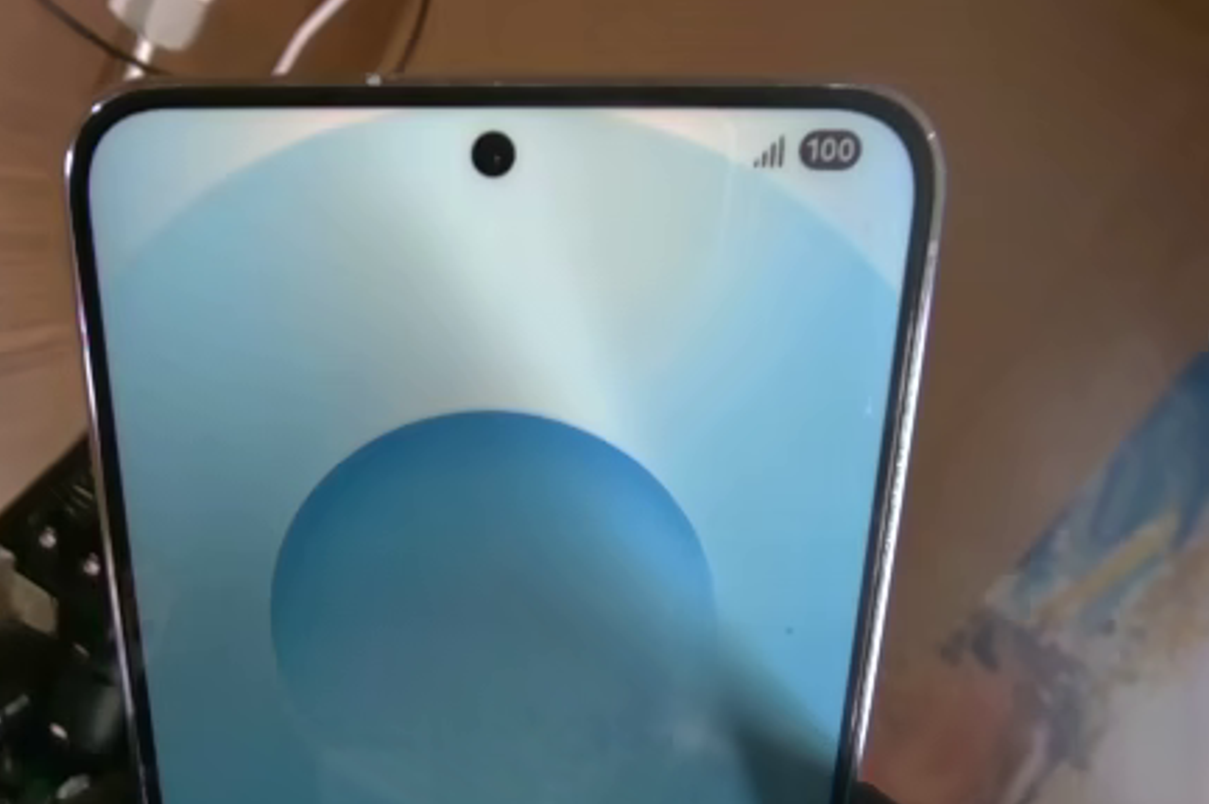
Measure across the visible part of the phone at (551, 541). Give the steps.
Actual span ≈ 7.0 cm
Endpoints: (110, 541), (889, 541)
Apparent span = 889 − 110 = 779 px
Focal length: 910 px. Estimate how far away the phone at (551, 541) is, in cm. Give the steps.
Depth = focal length × actual span / apparent span = 910 × 7.0 / 779 = 8.2 cm
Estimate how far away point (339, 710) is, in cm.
8.6
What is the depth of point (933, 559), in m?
0.895
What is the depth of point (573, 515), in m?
0.080
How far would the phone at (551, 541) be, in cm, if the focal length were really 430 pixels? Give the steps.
Depth = focal length × actual span / apparent span = 430 × 7.0 / 779 = 3.9 cm
